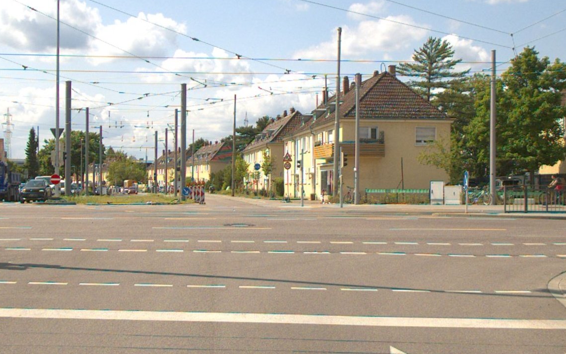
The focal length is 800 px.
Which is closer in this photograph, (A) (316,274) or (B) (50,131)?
(A) (316,274)

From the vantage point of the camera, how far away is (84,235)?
17.8m

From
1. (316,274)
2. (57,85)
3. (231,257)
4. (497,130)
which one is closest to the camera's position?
(316,274)

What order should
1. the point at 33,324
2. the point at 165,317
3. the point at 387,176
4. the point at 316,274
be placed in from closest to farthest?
the point at 33,324 → the point at 165,317 → the point at 316,274 → the point at 387,176

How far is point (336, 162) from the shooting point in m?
58.1

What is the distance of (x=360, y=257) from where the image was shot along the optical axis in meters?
14.5

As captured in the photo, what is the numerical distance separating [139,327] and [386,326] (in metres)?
2.55

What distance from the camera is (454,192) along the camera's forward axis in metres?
50.2

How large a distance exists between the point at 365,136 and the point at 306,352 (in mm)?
57085

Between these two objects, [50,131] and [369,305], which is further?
[50,131]

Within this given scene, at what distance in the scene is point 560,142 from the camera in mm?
49102

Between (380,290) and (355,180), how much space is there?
140 ft

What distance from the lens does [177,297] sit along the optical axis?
9792mm

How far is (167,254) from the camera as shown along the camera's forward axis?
1431 centimetres

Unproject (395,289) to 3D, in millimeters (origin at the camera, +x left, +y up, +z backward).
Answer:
(-1534, -1461, -11010)

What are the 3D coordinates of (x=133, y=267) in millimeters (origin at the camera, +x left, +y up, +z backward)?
(2362, -1369, -12599)

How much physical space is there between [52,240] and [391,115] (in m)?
49.9

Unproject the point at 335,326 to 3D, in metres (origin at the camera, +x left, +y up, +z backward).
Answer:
(-0.53, -1.45, -8.22)

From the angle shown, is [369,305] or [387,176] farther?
[387,176]

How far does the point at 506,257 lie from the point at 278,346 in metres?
8.84

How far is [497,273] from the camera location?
12941mm

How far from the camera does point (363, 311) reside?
9216mm

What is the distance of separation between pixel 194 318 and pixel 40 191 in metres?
51.3
